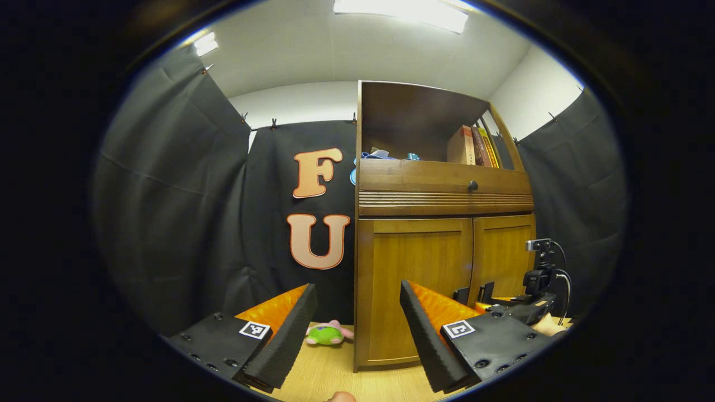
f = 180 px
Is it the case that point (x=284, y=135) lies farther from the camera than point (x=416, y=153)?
Yes.
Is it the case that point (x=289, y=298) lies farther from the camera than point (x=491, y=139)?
No.
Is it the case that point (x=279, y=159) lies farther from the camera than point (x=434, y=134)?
Yes.
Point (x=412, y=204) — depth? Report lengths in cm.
37.9
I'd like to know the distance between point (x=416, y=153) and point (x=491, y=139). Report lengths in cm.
38.5
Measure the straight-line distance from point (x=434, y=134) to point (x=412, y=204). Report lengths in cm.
66.4
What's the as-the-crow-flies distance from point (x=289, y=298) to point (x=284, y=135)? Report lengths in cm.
115.5
